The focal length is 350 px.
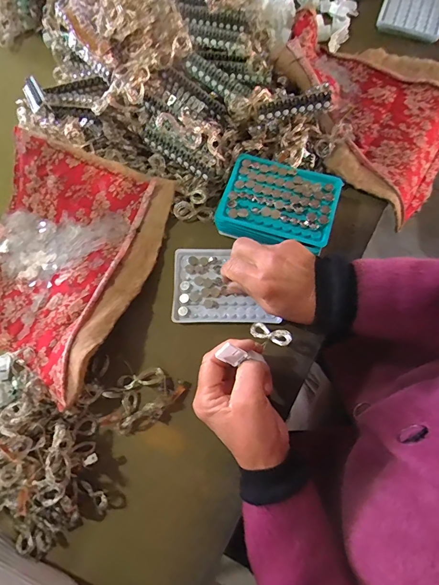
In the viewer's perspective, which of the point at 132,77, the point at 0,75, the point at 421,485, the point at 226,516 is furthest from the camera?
the point at 0,75

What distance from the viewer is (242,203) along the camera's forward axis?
0.421 metres

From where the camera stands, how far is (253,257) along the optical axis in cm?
36.7

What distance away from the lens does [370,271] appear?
1.155ft

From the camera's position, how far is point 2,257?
0.441 metres

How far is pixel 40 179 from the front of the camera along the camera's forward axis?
43.0 cm

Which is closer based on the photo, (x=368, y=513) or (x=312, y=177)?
(x=368, y=513)

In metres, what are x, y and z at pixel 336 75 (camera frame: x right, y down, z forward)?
(0.173, -0.322, 0.522)

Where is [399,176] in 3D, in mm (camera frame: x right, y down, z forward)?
(237, -154, 464)

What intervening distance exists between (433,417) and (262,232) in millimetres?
253

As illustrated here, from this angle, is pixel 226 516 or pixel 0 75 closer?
pixel 226 516

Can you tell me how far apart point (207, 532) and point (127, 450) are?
0.116 meters

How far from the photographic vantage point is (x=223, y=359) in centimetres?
34.2

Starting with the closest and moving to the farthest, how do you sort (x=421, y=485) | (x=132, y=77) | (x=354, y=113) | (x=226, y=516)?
(x=421, y=485)
(x=226, y=516)
(x=132, y=77)
(x=354, y=113)

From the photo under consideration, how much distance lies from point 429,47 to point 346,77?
161 millimetres

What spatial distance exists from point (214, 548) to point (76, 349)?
24.6 centimetres

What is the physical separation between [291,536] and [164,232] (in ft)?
1.147

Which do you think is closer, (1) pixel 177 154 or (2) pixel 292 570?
(2) pixel 292 570

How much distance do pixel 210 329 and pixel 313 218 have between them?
0.575 feet

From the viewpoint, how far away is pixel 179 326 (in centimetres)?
41.4

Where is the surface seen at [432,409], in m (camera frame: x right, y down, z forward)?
(0.203, 0.111, 0.335)

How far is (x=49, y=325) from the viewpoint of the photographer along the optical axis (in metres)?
0.397

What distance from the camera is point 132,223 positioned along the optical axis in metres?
0.449
